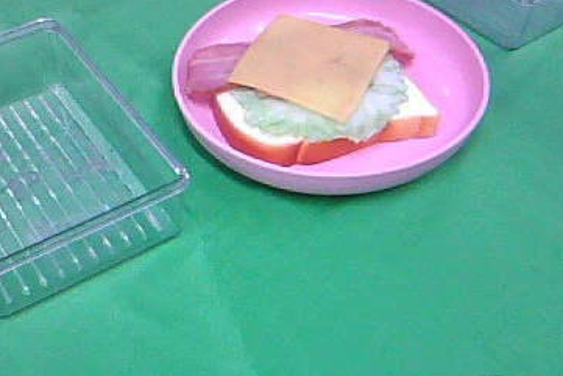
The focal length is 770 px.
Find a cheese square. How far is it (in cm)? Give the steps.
Pixel: (304, 61)
Endpoints: (254, 42), (370, 83)
Apparent span = sqrt((370 - 254)**2 + (83 - 42)**2) = 123 px
Actual span ~ 8.6 cm
Depth = focal length * actual span / apparent span = 770 * 8.6 / 123 = 53.8 cm
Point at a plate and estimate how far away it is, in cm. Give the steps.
Pixel: (449, 69)
Endpoints: (173, 87), (488, 87)
Apparent span = 488 - 173 = 315 px
Actual span ~ 20.7 cm
Depth = focal length * actual span / apparent span = 770 * 20.7 / 315 = 50.6 cm
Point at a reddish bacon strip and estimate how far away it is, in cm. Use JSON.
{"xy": [211, 64], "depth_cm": 53.3}
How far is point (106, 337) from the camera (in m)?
0.42
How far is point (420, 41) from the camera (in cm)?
56.1
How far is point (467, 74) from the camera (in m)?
0.53
